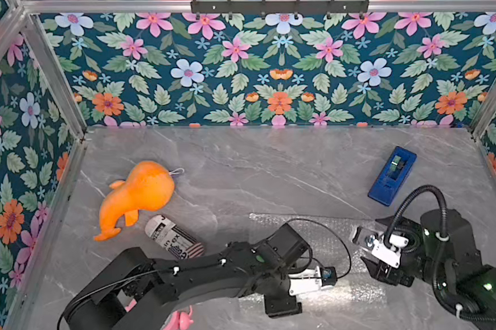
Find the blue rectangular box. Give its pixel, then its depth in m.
(390, 181), 1.041 m
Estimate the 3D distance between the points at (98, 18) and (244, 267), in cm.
70.9
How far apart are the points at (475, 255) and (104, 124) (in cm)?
105.3
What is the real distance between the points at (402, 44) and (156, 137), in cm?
71.8
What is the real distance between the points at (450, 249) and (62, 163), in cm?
103.3
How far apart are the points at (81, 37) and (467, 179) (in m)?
1.058
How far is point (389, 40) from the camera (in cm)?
104.6
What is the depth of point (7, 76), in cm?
93.3
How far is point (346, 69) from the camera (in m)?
1.118
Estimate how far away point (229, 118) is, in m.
1.242
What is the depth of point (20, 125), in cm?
99.7
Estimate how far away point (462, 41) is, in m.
1.047
